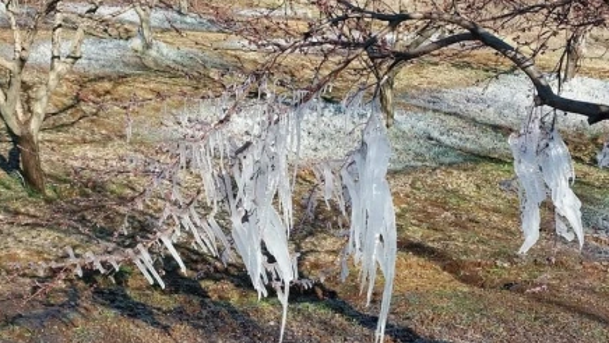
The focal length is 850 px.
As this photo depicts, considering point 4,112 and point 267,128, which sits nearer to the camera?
point 267,128

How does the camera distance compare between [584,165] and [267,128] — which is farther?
[584,165]

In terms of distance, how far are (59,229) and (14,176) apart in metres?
2.28

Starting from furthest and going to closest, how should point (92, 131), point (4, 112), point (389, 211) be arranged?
point (92, 131), point (4, 112), point (389, 211)

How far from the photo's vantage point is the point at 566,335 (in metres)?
8.62

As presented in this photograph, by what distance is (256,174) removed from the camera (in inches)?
205

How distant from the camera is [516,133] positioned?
20.8ft

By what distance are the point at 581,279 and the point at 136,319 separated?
552 centimetres

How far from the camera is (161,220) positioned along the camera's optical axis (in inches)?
210

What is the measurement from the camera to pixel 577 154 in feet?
57.6

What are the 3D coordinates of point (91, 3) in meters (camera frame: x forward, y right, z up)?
(11.19, -2.82, 2.23)

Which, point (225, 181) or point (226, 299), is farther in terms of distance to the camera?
point (226, 299)

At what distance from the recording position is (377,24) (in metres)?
21.9

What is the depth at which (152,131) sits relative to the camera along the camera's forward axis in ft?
51.6

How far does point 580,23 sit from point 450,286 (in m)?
4.41

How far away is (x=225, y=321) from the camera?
27.9ft

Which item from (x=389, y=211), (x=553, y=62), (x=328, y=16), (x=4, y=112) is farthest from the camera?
(x=553, y=62)

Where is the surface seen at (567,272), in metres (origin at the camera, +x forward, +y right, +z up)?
(10.76, 3.27, -1.26)

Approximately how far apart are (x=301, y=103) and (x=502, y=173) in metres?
10.8

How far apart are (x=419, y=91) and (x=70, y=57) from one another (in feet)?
39.3

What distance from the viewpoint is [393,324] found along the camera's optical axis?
862cm

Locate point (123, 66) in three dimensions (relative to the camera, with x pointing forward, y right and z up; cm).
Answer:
(2063, -441, 257)

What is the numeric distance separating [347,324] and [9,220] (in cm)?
468
